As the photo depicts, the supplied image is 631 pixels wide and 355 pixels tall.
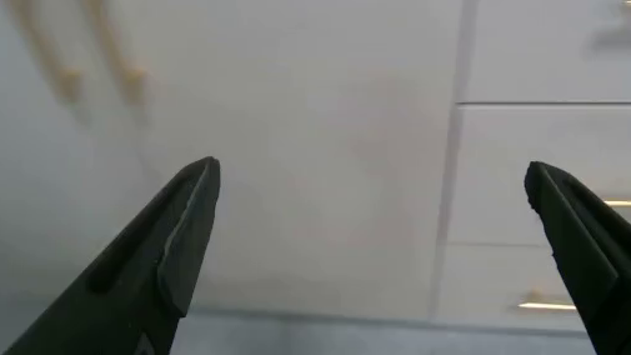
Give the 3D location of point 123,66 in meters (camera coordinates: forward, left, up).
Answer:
(0.486, 0.220, 0.127)

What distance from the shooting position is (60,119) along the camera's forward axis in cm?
54.0

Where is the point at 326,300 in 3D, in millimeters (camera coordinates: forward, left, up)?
(795, -23, -241)

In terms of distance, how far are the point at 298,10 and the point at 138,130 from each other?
0.889 ft

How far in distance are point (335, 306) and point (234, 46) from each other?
54.8cm

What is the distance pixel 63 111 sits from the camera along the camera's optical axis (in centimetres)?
53.1

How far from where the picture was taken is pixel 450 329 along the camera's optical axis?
766mm

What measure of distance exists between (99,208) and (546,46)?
658mm

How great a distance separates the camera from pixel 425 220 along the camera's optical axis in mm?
623

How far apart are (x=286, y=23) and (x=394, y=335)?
0.606m

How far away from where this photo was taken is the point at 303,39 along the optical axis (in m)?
0.442

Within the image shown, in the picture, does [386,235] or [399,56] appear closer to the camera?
[399,56]

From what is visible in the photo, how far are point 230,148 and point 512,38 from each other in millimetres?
368

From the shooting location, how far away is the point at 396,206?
607 mm

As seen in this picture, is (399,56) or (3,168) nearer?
(399,56)

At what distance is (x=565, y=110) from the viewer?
469 millimetres

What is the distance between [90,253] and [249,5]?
561mm

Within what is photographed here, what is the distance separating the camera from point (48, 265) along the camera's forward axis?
0.793 meters

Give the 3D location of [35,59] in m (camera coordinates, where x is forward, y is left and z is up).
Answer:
(0.481, 0.313, 0.133)

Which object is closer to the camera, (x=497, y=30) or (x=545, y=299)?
(x=497, y=30)

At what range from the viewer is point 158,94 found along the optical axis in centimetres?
50.8
